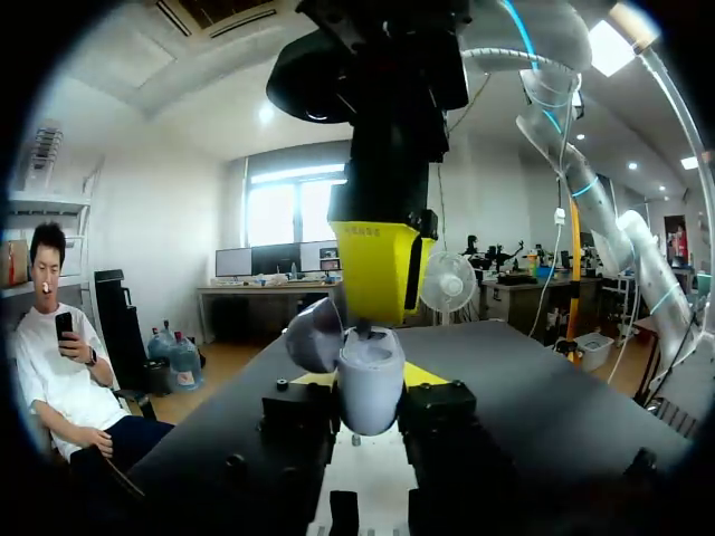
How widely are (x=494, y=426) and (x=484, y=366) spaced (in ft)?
0.583

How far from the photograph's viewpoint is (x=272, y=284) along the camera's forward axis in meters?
2.185

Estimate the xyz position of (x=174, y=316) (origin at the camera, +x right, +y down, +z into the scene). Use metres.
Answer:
(-2.058, 0.463, 1.848)

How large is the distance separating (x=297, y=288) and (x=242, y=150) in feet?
6.949

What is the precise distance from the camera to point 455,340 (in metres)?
0.549

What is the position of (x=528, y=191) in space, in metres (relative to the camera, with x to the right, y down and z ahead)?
(2.191, -1.113, 2.516)

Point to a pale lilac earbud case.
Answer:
(370, 386)

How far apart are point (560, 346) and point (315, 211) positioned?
2.888 m

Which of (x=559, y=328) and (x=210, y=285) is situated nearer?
(x=559, y=328)

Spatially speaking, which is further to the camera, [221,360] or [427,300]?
[221,360]

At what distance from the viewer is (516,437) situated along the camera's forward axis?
0.615 ft

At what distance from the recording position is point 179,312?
1.926m

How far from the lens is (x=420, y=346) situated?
0.531 meters

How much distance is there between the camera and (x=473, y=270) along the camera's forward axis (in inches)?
45.58

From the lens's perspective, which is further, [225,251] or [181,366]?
[225,251]

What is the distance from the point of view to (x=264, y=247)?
8.338ft

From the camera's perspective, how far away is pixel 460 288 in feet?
3.421

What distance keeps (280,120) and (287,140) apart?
0.457 m
